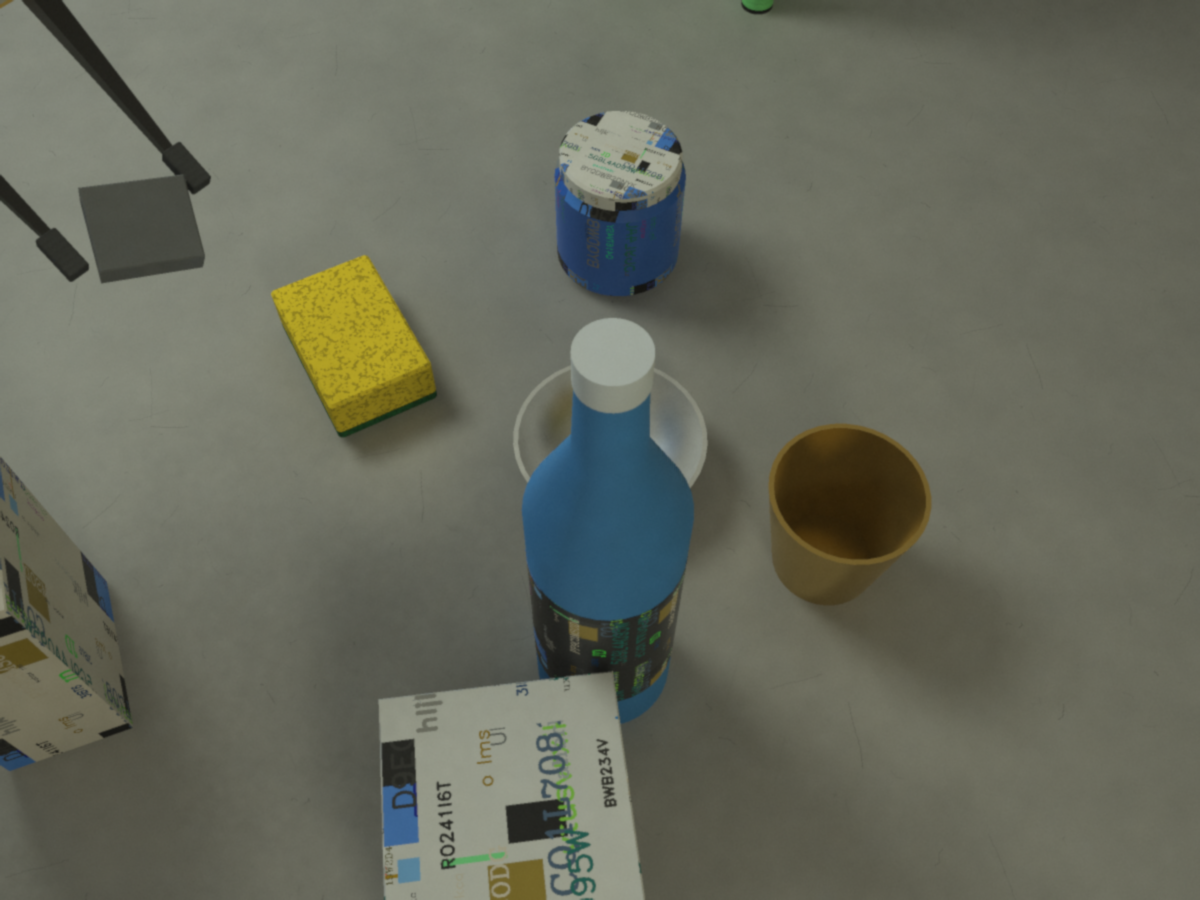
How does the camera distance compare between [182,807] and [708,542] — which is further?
[708,542]

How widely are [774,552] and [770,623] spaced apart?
0.141ft

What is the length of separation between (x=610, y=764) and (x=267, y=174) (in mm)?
550

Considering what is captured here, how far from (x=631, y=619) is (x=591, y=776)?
7.7cm

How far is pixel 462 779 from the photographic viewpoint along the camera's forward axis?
522 millimetres

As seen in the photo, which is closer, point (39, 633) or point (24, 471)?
point (39, 633)

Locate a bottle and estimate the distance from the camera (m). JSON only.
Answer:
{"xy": [608, 527], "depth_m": 0.460}

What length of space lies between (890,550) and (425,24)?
23.62 inches

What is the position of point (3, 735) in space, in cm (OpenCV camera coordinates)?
(-30.8, 14.7, 58.5)

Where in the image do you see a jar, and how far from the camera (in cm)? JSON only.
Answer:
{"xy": [619, 202], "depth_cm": 71.9}

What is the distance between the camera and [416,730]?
534 mm

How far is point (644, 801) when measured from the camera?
0.62 meters

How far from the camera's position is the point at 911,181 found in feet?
2.83

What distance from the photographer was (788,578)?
66.6cm

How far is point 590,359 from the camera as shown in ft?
1.31

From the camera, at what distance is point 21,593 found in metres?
0.52

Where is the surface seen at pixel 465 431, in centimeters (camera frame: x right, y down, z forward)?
(-8.8, -1.2, 74.0)

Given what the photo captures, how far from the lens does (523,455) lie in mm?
698

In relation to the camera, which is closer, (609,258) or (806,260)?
(609,258)
